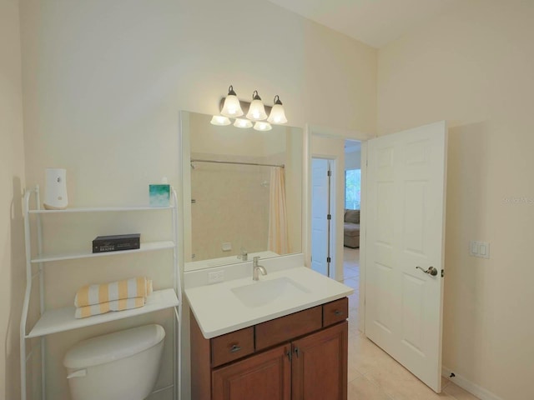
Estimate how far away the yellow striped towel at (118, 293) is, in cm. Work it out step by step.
Endpoints: (74, 299), (152, 286)
Real size ≈ 40.3 cm
Apparent size = √((152 - 74)² + (299 - 286)²) = 79 px
Focal length ≈ 240 px
Distance = focal length · real size / apparent size = 240 · 40.3 / 79 = 122.4 cm
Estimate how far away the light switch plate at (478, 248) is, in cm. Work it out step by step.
Endpoints: (469, 249), (489, 249)
Real size ≈ 14.9 cm
Apparent size = 489 - 469 = 20 px
Distance = focal length · real size / apparent size = 240 · 14.9 / 20 = 178.8 cm
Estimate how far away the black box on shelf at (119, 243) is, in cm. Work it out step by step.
Endpoints: (92, 245), (140, 240)
Real size ≈ 24.8 cm
Apparent size = √((140 - 92)² + (245 - 240)²) = 48 px
Distance = focal length · real size / apparent size = 240 · 24.8 / 48 = 124.0 cm
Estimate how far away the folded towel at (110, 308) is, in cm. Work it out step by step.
Endpoints: (74, 314), (146, 300)
Real size ≈ 36.1 cm
Apparent size = √((146 - 74)² + (314 - 300)²) = 73 px
Distance = focal length · real size / apparent size = 240 · 36.1 / 73 = 118.7 cm
